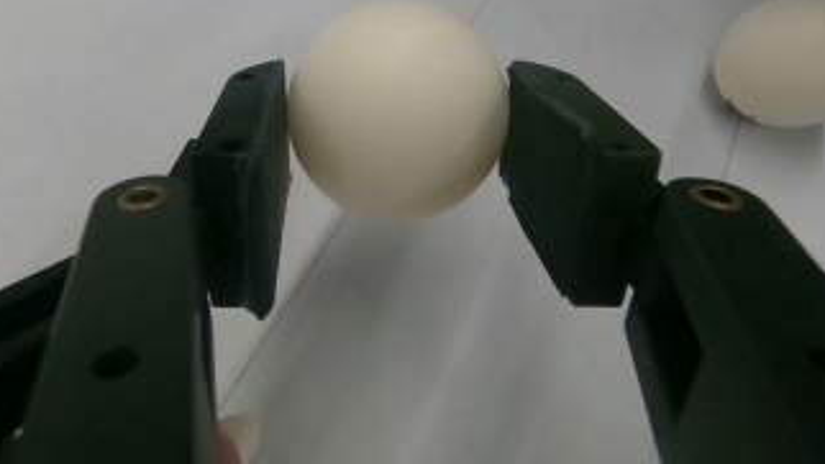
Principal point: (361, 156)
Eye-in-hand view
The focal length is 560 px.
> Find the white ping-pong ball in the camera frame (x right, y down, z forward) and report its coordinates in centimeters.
(0.5, -0.6, 7.7)
